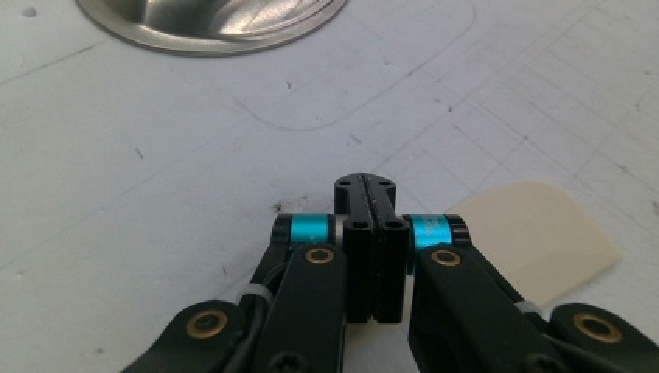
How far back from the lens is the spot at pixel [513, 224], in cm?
About 12.3 cm.
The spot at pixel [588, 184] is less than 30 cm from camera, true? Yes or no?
Yes.
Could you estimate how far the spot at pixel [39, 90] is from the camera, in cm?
About 13.5 cm.
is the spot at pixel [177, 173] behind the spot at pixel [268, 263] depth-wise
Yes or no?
Yes.
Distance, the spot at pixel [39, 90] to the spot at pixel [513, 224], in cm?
About 19.2 cm.
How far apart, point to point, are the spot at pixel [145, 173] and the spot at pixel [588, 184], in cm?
About 17.1 cm.
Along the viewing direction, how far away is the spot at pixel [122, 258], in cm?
About 10.7 cm.
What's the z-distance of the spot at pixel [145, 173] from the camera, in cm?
About 12.2 cm.
